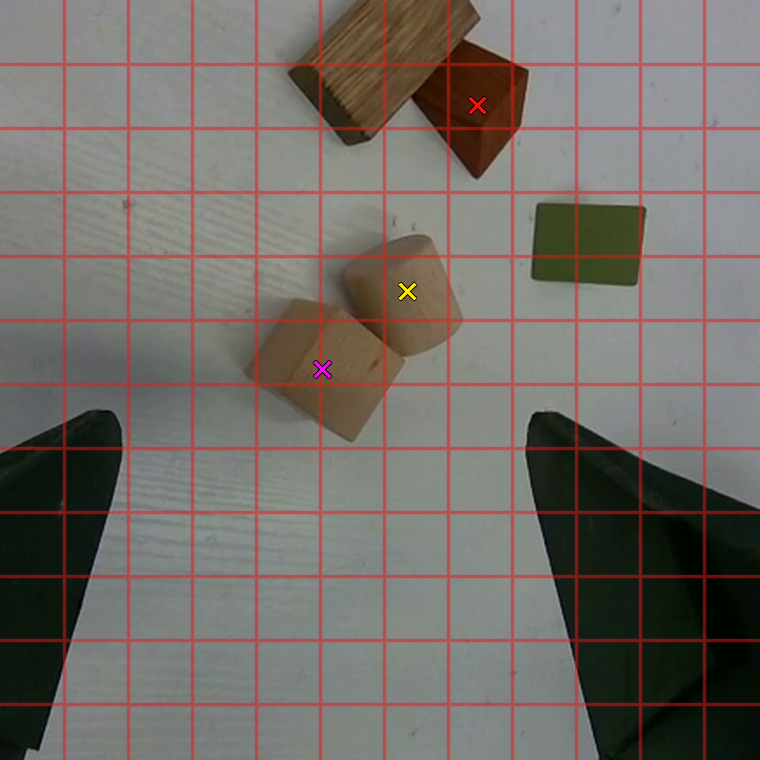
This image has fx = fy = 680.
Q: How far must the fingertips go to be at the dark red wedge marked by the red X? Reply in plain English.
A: The dark red wedge marked by the red X sits 13.2 centimeters from the gripper's fingertips.
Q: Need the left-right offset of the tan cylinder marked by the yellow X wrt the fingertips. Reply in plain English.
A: The arm's lateral step to align the jaws with the tan cylinder marked by the yellow X is 2.5 centimeters to the right.
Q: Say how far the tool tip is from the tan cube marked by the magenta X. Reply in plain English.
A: The gap between the jaw tips and the tan cube marked by the magenta X is about 4.5 centimeters.
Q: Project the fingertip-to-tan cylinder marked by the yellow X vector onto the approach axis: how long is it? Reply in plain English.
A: The approach depth from the fingertips to the tan cylinder marked by the yellow X is about 6.6 centimeters.
